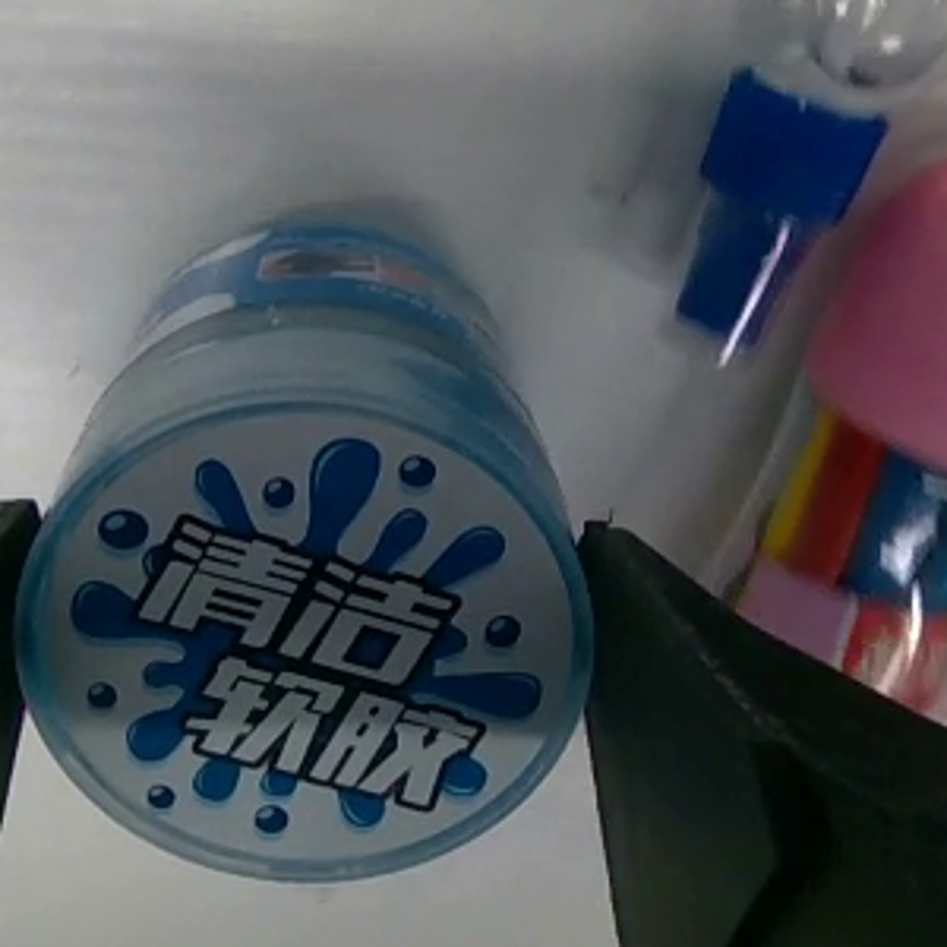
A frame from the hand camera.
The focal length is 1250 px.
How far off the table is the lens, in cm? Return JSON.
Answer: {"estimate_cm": 19.6}
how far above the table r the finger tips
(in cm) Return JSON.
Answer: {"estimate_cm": 6.8}
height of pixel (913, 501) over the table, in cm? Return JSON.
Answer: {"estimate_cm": 3.6}
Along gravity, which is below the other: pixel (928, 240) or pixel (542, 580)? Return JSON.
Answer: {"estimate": "pixel (928, 240)"}
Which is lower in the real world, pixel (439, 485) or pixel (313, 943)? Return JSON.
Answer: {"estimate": "pixel (313, 943)"}
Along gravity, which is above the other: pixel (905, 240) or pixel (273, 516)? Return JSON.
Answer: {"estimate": "pixel (273, 516)"}
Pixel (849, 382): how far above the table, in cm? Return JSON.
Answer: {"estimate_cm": 2.7}
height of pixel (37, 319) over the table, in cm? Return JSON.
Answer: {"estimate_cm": 0.0}
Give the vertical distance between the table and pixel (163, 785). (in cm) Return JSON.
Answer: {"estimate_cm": 8.9}
